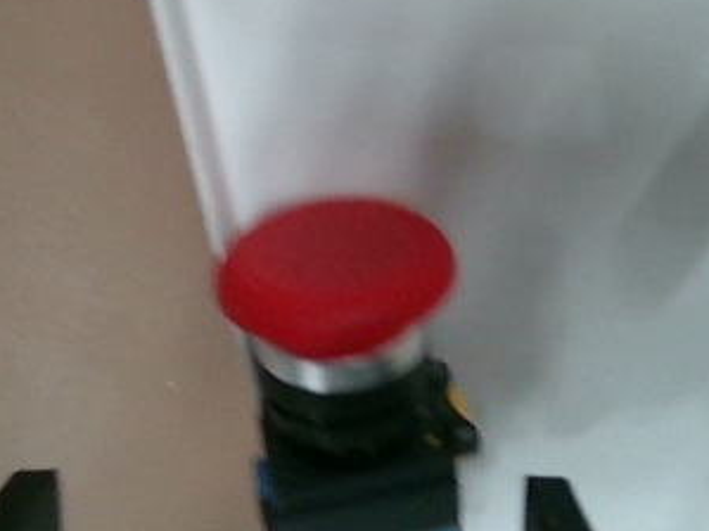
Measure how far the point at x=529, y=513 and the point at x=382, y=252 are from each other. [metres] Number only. 0.115
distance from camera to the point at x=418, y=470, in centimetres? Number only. 25.4
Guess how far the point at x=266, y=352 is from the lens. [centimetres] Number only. 25.0
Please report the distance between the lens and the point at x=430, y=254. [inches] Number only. 9.8
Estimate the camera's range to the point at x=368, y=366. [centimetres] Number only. 24.5
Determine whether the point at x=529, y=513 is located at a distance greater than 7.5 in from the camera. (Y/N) N.
